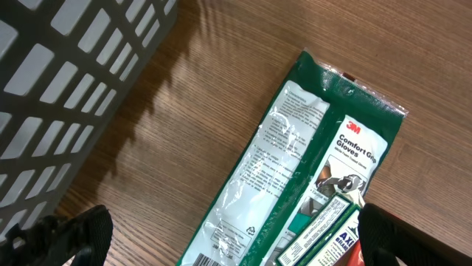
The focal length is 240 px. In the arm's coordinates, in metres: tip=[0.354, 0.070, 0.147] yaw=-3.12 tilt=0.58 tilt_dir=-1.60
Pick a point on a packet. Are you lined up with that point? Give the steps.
Packet: at (254, 206)
Spot straight below the gripper: (231, 186)
Gap right in the picture ≈ 0.024 m
Gap up in the picture ≈ -0.020 m
Picture right, in the arm's axes = (cos(yaw), sin(yaw)) = (cos(-3.12), sin(-3.12)) = (-1.000, -0.022)
Picture up, in the arm's axes = (-sin(yaw), cos(yaw)) = (0.022, -1.000)
Move = gap right × picture right + gap up × picture up = 0.024 × (-1.000, -0.022) + (-0.020) × (0.022, -1.000) = (-0.024, 0.019) m
Goal = tip + move = (0.354, 0.070) + (-0.024, 0.019) = (0.330, 0.089) m
Distance to move = √((-0.024)² + 0.019²) = 0.031 m
Lined up (within 0.02 m)? 0.031 ≥ 0.02, so no
